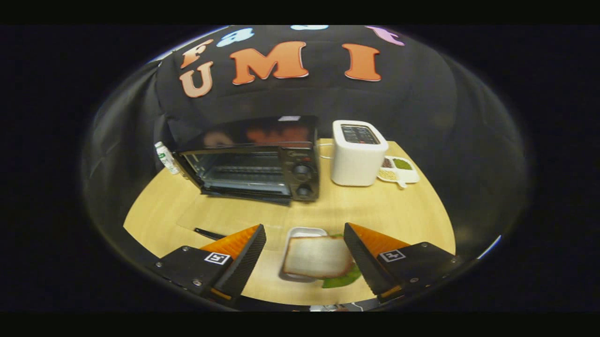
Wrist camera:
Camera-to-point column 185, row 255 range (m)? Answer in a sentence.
It's roughly 0.068 m from the lens.
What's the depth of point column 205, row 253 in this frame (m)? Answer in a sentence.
That's 0.076 m.
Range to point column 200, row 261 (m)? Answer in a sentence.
Point column 200, row 261 sits about 0.066 m away.
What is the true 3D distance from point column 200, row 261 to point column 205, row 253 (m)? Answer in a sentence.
That's roughly 0.011 m.
